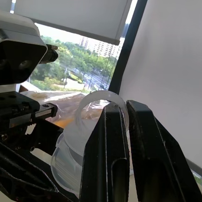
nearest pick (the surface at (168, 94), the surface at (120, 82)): the surface at (168, 94)
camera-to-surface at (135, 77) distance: 34.6 in
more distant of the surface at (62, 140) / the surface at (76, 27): the surface at (76, 27)
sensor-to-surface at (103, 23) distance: 37.2 in
